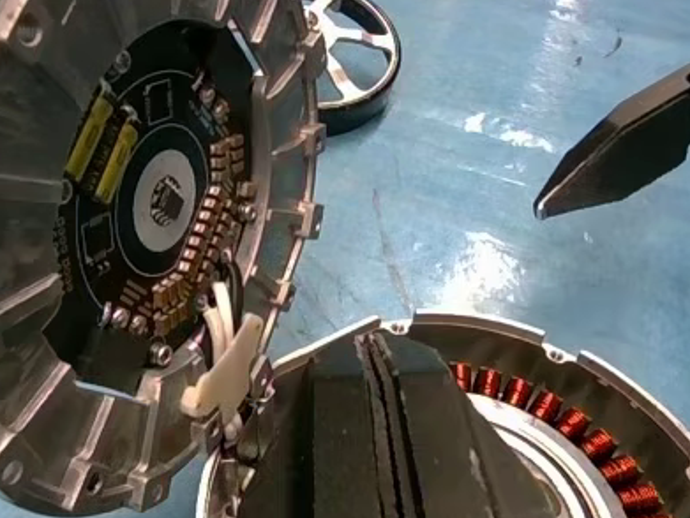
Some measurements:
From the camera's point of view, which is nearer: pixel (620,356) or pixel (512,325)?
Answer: Pixel (512,325) is nearer.
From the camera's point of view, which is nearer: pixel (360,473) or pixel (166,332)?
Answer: Pixel (360,473) is nearer.
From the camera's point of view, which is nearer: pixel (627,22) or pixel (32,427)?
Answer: Pixel (32,427) is nearer.
